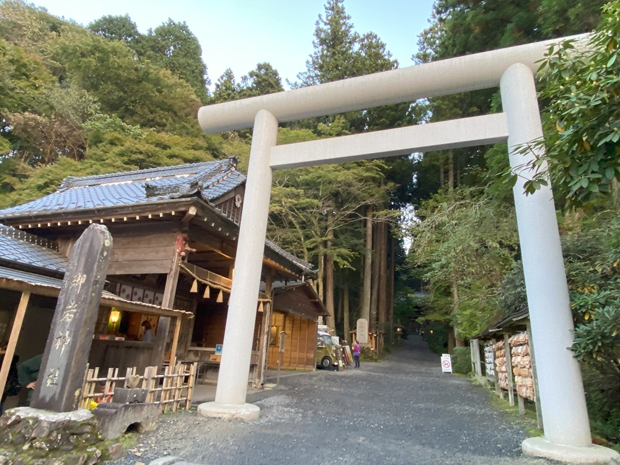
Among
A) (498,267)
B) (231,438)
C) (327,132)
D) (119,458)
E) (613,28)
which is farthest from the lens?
(327,132)

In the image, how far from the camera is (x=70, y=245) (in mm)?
7785

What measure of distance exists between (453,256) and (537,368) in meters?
5.71

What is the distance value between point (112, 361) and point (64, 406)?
3566mm

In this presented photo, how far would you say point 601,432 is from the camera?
18.8ft

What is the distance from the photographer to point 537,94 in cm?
455

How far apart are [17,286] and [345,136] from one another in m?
4.79

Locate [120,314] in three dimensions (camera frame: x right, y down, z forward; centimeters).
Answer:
(-462, 201, 888)

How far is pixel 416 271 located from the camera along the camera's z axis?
2462cm

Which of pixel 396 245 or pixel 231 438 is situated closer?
pixel 231 438

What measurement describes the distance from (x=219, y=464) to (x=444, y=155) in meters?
20.3

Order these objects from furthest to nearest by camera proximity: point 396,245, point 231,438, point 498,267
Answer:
point 396,245 → point 498,267 → point 231,438

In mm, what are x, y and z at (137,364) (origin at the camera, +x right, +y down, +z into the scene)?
(-3157, 2429, 6672)

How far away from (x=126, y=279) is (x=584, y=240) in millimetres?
9295

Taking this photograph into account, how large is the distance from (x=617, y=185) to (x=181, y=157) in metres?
19.1

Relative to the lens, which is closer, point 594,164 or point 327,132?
point 594,164

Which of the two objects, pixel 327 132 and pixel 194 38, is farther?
pixel 194 38

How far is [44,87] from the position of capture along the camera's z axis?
2048 centimetres

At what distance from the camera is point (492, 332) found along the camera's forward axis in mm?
8375

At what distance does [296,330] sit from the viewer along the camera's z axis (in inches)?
619

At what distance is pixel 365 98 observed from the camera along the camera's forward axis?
5922mm

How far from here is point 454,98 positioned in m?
13.1

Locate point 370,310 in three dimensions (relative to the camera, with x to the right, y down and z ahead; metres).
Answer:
(4.01, 5.20, 24.12)
